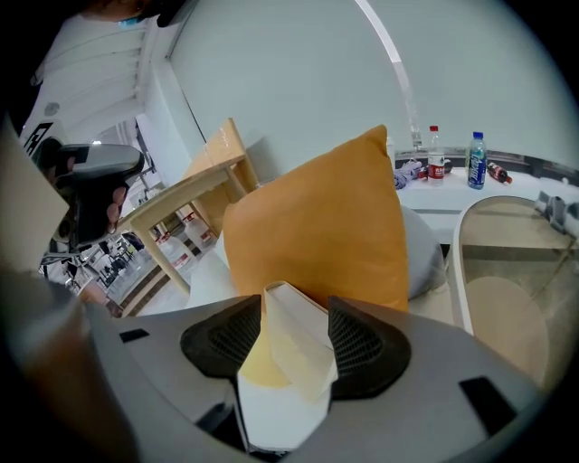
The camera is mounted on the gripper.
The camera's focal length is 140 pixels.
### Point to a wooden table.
(x=191, y=191)

